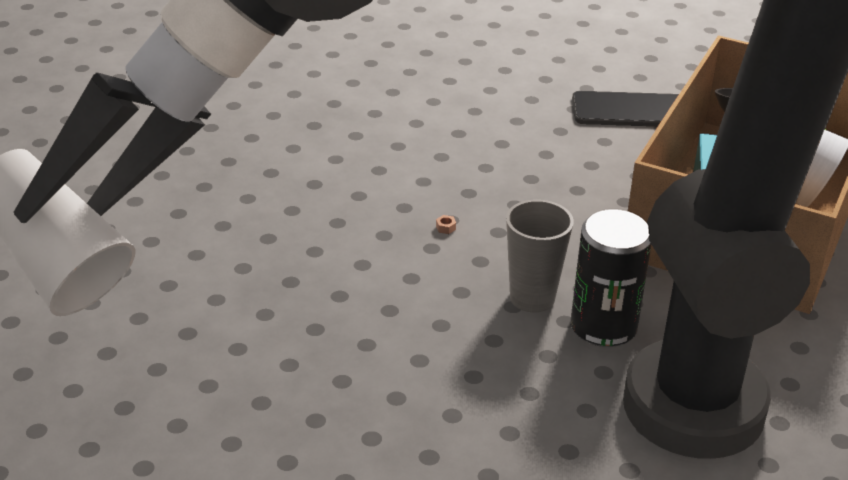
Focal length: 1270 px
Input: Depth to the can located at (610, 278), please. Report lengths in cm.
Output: It's about 117.7 cm away.
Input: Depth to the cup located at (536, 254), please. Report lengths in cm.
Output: It's about 121.8 cm away.
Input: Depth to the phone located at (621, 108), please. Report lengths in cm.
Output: It's about 156.8 cm away.
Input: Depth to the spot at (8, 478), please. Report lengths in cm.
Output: It's about 108.6 cm away.
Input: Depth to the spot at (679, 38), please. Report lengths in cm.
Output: It's about 173.1 cm away.
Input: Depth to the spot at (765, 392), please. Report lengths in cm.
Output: It's about 113.8 cm away.
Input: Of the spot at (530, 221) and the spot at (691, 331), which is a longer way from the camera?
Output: The spot at (530, 221) is the more distant one.
